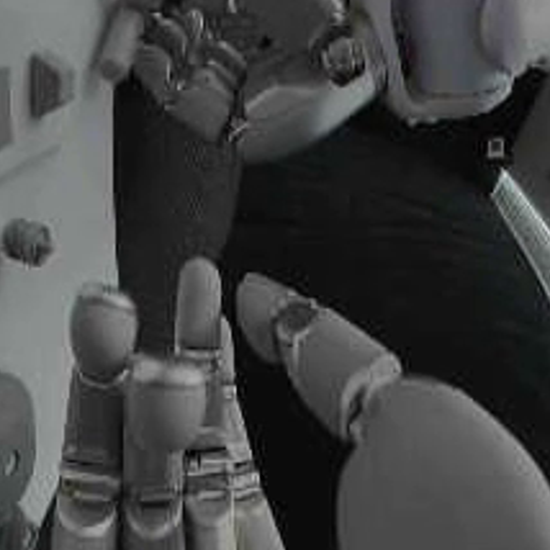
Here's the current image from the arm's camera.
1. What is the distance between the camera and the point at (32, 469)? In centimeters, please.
~13.3 cm.
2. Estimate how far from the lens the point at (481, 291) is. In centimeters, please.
~146.3 cm.
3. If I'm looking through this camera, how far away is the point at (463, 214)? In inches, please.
~79.6 in.
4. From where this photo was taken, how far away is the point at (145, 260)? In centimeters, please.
~30.3 cm.
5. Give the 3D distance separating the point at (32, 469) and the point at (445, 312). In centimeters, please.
~137.8 cm.
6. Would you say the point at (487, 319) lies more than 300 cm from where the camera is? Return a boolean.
False
